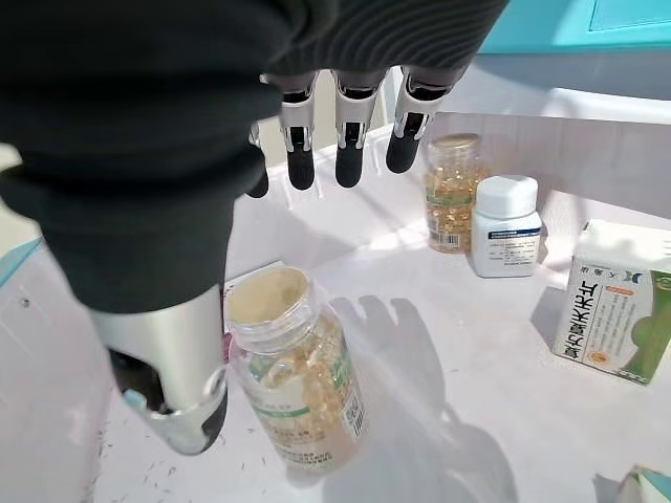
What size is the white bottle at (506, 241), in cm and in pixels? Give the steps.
True span ≈ 7.6 cm
Endpoints: (506, 175), (506, 278)
Span in the image = 278 - 175 = 103 px
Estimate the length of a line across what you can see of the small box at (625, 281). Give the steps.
True span ≈ 7.5 cm
Endpoints: (603, 371), (639, 228)
Span in the image = √((639 - 603)² + (371 - 228)²) = 147 px
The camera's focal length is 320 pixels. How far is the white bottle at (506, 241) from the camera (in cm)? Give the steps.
Distance = focal length × true span / span in the image = 320 × 7.6 / 103 = 23.6 cm
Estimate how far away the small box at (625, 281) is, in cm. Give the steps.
Distance = focal length × true span / span in the image = 320 × 7.5 / 147 = 16.3 cm
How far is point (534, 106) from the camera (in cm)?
19.0
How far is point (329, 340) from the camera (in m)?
0.14
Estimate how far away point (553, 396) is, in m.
0.17
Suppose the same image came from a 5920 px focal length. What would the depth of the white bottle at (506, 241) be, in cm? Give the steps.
Distance = focal length × true span / span in the image = 5920 × 7.6 / 103 = 436.8 cm
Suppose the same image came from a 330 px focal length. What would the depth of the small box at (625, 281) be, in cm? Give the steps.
Distance = focal length × true span / span in the image = 330 × 7.5 / 147 = 16.8 cm
